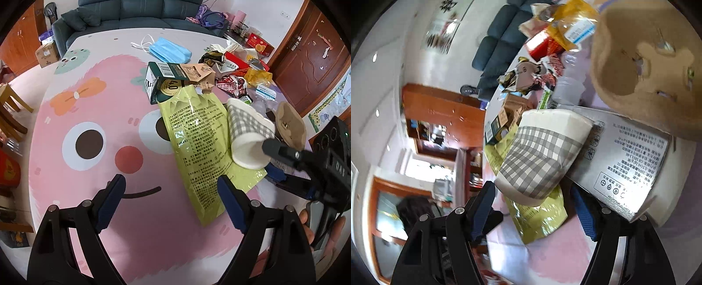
Comparing the surface at (451,164) with the surface at (477,127), the object at greater depth is the surface at (451,164).
From the lens, the surface at (491,39) is about 1428 mm away.
Looking through the camera, the surface at (506,133) is about 205 mm away.
Measured from the camera, the surface at (590,148) is 93 mm away.
